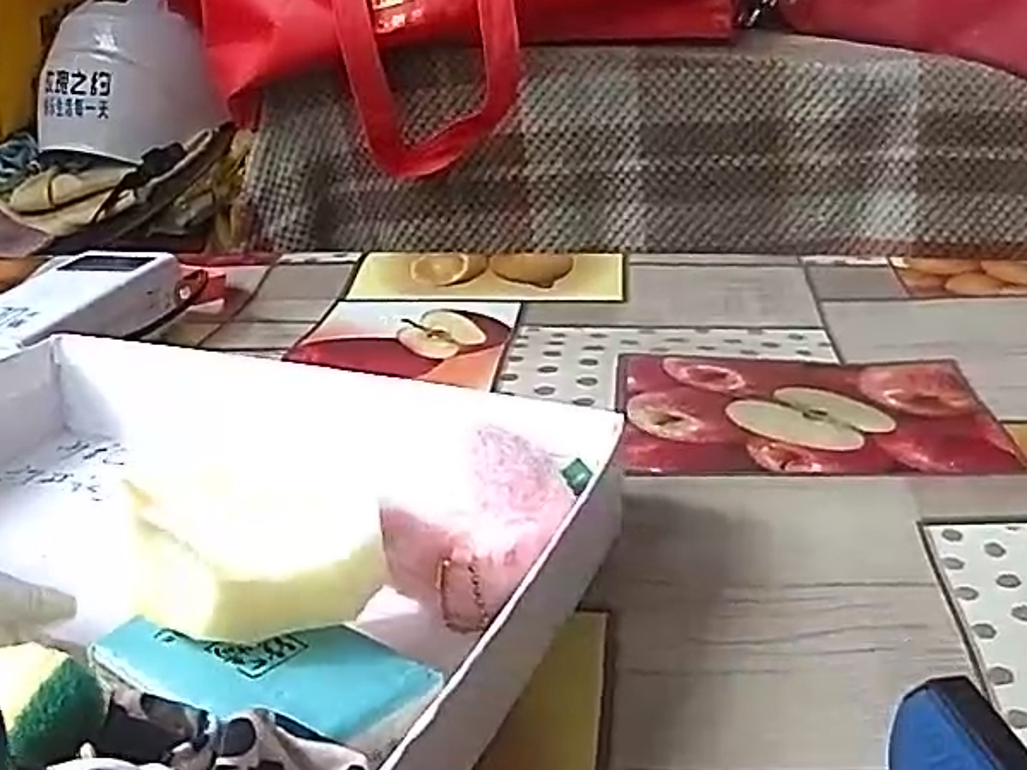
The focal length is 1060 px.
Prompt: If the arms must not cross, with one working from the image's left and the other from its right, which object goes to the left arm, the apple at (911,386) or the yellow sponge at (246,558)? Format: JSON
Response: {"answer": "the yellow sponge"}

Prompt: Sliding a ruler held flat across the picture from its bottom edge upward, which of the yellow sponge or the apple does the ruler reach first? Format: JSON
Response: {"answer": "the yellow sponge"}

Prompt: Suppose the lens is sharp at the distance of the apple. Is the yellow sponge blurry from being in front of the focus or behind the focus? Format: JSON
Response: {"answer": "in front of the focus"}

Prompt: Moving your eyes upward from the bottom of the picture, which do you hit first: the apple or the yellow sponge? Format: JSON
Response: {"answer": "the yellow sponge"}

Prompt: Would the yellow sponge have to shift left in the image to move horizontally toward the apple? Format: JSON
Response: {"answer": "no"}

Prompt: Raising the minimum range of a depth filter until one of the yellow sponge or the apple is dropped, which goes first? Format: JSON
Response: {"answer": "the yellow sponge"}

